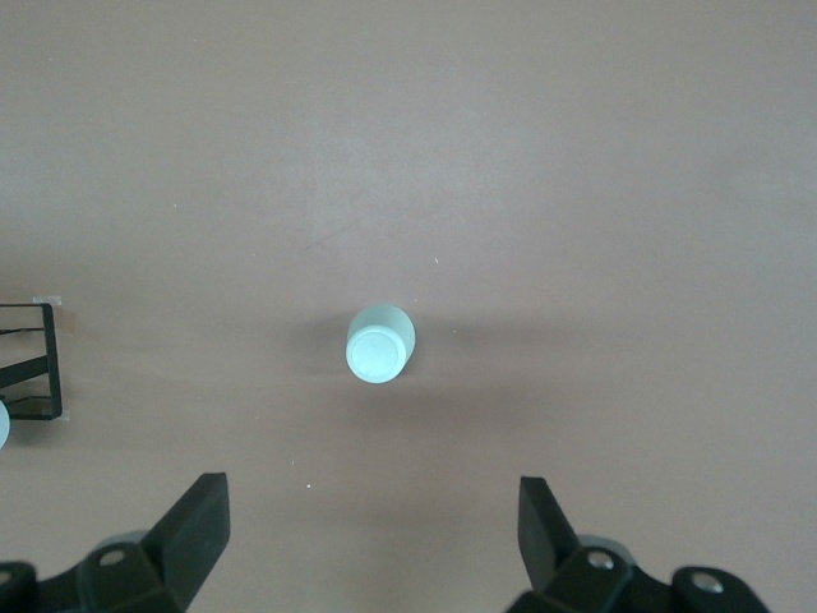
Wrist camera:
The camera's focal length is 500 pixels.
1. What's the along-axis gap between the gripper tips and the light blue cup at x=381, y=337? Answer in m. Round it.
0.30m.
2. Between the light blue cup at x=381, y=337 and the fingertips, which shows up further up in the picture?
The light blue cup at x=381, y=337.
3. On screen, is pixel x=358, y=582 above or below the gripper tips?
Below.
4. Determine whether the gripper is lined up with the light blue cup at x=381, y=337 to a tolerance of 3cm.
Yep.
